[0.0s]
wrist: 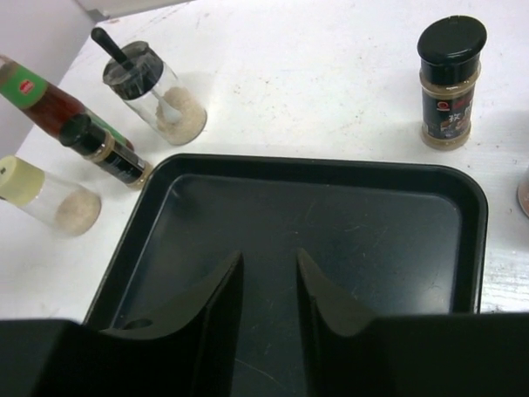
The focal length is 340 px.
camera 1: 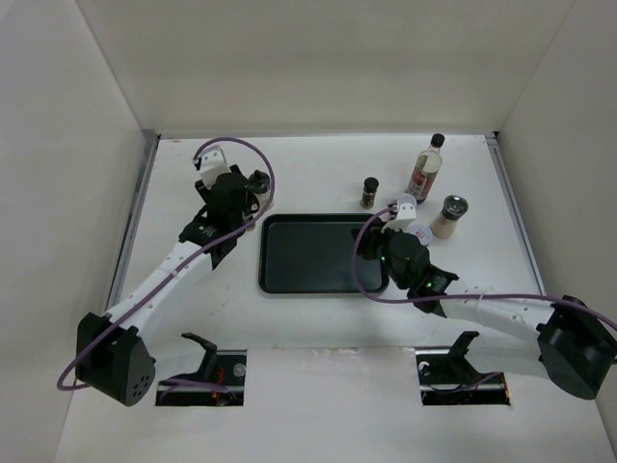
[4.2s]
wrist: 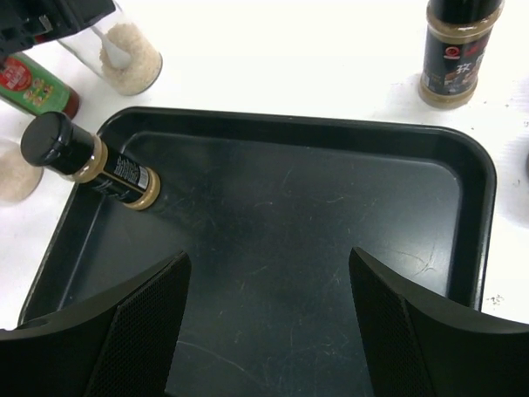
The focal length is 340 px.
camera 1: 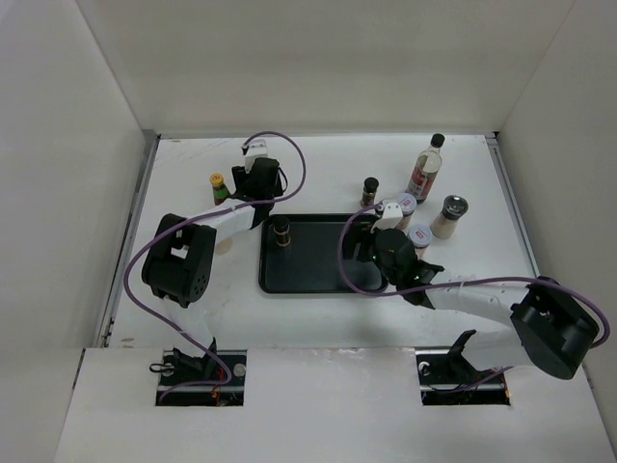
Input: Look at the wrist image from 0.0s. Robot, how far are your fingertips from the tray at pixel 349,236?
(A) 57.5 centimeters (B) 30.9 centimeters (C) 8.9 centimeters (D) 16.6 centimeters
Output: (D)
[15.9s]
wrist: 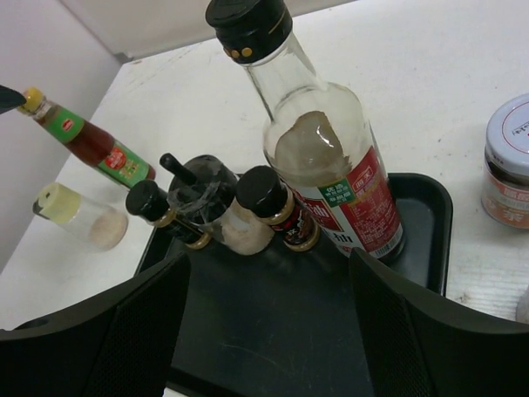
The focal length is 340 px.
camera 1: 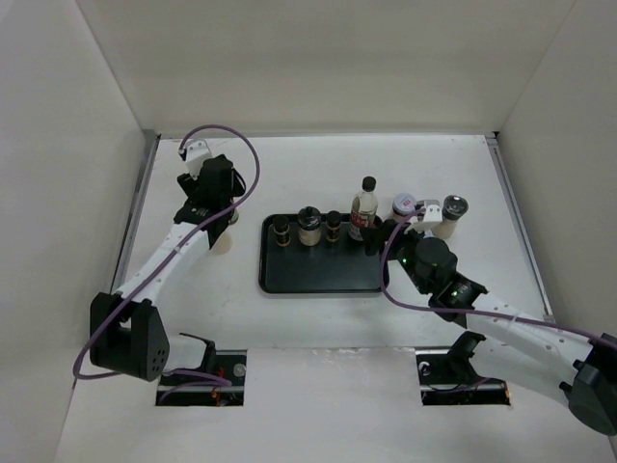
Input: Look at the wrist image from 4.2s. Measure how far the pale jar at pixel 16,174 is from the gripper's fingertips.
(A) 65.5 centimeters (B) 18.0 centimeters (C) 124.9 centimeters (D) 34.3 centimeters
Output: (D)
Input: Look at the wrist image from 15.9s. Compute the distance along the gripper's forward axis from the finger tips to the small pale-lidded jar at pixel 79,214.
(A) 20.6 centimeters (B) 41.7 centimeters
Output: (A)
